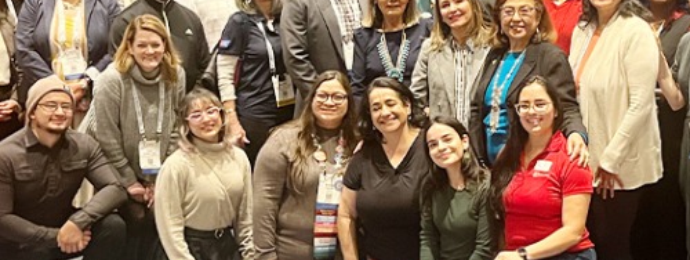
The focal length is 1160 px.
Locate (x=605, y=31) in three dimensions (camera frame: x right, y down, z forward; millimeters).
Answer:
(901, -344, 3940)

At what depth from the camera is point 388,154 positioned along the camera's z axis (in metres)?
4.24

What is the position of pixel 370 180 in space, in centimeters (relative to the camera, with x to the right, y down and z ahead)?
(10, 18, 424)

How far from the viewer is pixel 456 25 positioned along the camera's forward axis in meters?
4.14

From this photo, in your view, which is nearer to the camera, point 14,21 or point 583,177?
point 583,177

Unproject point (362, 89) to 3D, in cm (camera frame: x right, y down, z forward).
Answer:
(7, -16, 459)

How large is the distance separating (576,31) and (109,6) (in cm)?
221

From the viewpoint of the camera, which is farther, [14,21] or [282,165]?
[14,21]

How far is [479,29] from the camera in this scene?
412 cm

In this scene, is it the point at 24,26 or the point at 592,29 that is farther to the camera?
the point at 24,26

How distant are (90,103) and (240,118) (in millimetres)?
696

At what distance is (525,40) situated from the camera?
3.95m

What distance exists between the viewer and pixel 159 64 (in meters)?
4.71

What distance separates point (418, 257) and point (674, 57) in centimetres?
119

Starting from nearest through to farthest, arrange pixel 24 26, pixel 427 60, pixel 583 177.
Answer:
pixel 583 177 → pixel 427 60 → pixel 24 26

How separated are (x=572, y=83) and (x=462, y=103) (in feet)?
1.50

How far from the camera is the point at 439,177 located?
13.2ft

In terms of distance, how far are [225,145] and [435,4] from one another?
3.32 ft

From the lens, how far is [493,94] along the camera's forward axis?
401 cm

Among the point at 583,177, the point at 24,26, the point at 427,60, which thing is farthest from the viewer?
the point at 24,26

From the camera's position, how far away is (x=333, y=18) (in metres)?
4.66

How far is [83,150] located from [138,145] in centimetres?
22

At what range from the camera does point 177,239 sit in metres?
4.55
